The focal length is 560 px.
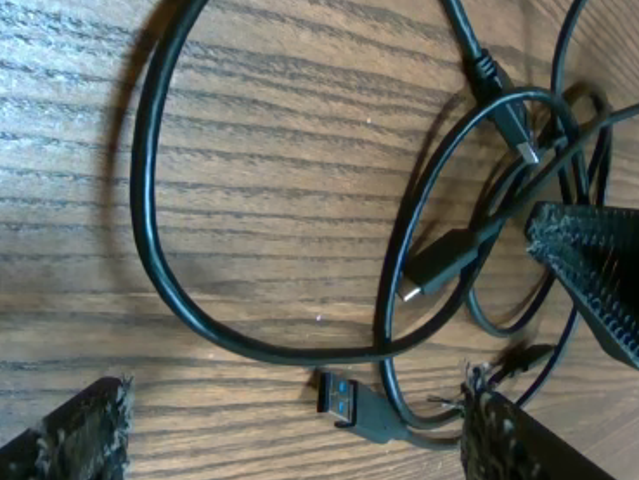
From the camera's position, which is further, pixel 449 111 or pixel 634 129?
pixel 634 129

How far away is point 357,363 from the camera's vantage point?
0.582 ft

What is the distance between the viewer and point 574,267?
0.22 metres

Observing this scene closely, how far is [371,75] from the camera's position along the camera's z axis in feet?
0.52

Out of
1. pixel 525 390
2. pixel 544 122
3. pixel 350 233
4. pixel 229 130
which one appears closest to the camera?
pixel 229 130

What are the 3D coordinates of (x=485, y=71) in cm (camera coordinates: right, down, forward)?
(5.6, -5.7, 18.8)

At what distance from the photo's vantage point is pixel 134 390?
0.13m

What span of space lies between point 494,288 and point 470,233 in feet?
0.16

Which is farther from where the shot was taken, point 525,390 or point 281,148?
point 525,390

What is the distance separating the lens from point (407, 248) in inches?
7.28

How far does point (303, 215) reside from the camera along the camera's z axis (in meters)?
0.15

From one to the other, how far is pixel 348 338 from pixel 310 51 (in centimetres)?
8.7

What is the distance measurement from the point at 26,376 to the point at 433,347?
0.479 ft

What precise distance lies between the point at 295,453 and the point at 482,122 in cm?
12.9

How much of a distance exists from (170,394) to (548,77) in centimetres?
19.1

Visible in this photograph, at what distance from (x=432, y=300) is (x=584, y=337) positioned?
171 mm

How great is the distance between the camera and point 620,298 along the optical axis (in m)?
0.22

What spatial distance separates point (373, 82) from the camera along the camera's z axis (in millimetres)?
159

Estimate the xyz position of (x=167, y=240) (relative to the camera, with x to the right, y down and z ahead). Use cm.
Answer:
(-3.4, 0.0, 12.4)

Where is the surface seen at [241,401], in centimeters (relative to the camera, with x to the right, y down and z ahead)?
(-2.1, 4.3, 15.2)

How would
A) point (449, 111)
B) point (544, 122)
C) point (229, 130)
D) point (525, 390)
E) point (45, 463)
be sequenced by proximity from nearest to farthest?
point (45, 463)
point (229, 130)
point (449, 111)
point (544, 122)
point (525, 390)

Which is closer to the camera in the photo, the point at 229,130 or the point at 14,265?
the point at 14,265

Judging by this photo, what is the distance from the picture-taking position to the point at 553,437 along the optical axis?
76 millimetres
